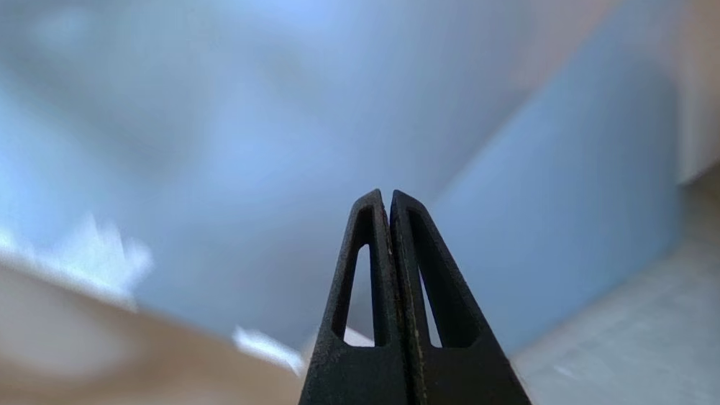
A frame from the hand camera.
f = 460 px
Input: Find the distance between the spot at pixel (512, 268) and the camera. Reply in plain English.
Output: It's 80.7 cm away.
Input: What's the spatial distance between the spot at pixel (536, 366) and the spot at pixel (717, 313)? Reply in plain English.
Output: The distance is about 38.1 cm.
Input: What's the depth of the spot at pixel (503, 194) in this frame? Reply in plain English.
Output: Roughly 66.8 cm.
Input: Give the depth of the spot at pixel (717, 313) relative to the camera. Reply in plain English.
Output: That's 95.6 cm.
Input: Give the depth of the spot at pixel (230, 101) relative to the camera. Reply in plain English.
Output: Roughly 43.4 cm from the viewpoint.
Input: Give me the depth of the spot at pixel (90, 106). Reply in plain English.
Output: The camera is 40.0 cm from the spot at pixel (90, 106).
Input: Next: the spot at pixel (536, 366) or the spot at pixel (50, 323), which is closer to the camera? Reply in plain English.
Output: The nearer one is the spot at pixel (50, 323).
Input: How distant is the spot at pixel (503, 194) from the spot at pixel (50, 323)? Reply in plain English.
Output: Somewhere around 63.4 cm.
